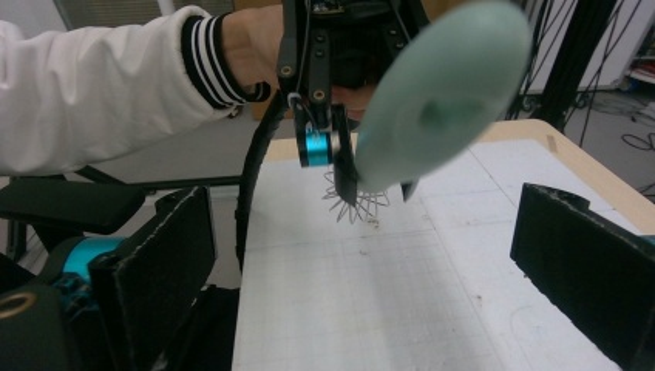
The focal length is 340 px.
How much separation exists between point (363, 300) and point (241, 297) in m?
0.135

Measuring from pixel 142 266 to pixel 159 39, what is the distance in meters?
0.278

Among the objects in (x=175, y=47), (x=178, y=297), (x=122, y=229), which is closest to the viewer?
(x=178, y=297)

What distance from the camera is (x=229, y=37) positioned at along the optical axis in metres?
0.270

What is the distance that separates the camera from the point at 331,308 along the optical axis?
35.8cm

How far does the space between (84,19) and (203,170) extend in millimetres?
1037

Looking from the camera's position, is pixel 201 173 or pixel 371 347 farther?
pixel 201 173

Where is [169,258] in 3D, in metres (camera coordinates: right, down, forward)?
(-0.032, 0.015, 0.069)

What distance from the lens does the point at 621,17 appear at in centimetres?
190.6

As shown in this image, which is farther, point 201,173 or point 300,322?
point 201,173

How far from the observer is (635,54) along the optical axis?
2.088m

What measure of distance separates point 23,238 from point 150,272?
1666mm

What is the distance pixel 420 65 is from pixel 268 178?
474mm

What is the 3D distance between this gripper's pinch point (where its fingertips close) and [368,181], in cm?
2.3

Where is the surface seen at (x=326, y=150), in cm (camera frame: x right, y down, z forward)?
(0.0, -1.5, 14.6)

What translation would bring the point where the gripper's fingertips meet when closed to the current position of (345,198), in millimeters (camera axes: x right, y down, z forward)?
(-1, -1, 32)

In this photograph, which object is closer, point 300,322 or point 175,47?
point 175,47

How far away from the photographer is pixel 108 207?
478 millimetres

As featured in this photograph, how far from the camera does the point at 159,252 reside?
0.066 meters

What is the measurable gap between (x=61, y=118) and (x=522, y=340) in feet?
1.596

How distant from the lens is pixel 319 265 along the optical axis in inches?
15.89

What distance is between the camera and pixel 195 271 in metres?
0.078

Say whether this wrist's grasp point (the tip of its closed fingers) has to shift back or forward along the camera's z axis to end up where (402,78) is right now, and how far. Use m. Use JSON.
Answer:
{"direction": "back", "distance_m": 0.023}

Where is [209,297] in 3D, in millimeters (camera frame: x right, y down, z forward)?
(-162, 155, 459)

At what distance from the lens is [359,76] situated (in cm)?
19.6

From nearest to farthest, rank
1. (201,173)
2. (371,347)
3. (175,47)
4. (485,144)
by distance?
(175,47), (371,347), (485,144), (201,173)

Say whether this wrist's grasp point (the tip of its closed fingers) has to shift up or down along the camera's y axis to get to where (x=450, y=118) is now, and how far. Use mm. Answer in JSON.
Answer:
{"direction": "up", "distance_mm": 25}
